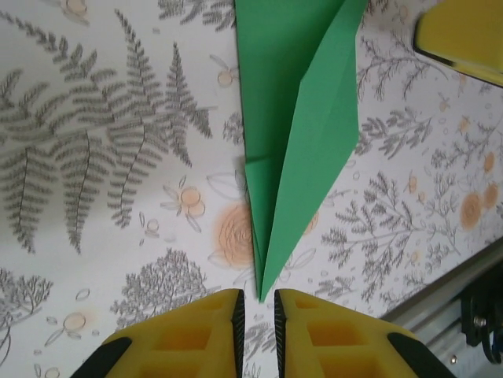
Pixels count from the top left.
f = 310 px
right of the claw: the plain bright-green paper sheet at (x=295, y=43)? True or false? True
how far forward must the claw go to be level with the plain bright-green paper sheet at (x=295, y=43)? 13.6 cm
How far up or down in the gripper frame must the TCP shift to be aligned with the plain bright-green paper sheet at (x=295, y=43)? Up: 7.1 cm
